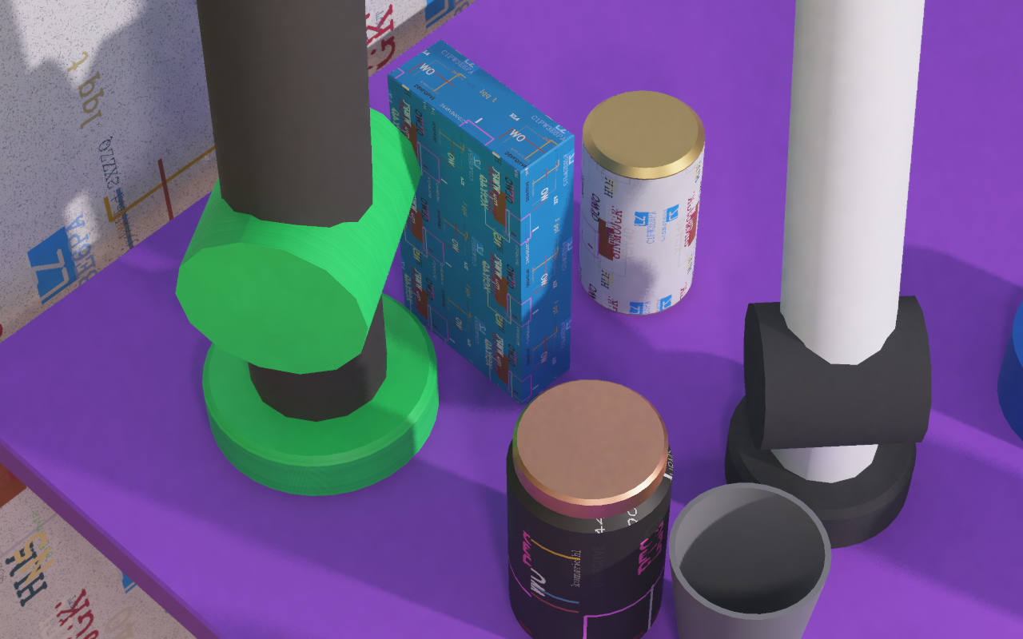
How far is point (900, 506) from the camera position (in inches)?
43.16

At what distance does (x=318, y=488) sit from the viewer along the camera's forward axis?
1.109m

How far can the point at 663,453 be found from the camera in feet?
3.166

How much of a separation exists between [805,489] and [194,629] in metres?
0.326

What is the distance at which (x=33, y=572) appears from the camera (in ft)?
4.573

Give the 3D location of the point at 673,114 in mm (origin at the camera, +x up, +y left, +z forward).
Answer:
(111, -87, 1126)

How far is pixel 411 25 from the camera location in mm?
1379

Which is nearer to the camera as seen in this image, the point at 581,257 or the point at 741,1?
the point at 581,257

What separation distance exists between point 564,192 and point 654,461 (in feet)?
0.533

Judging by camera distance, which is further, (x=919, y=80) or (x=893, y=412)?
(x=919, y=80)

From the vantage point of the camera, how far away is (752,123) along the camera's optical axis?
4.239 ft

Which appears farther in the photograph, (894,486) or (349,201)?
(894,486)

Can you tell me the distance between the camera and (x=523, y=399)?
3.776 feet

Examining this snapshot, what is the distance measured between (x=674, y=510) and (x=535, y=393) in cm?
10.6

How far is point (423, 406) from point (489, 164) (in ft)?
0.510

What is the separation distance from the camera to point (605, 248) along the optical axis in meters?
1.155

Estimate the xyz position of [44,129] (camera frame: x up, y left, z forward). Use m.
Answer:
(0.106, 0.260, 1.163)

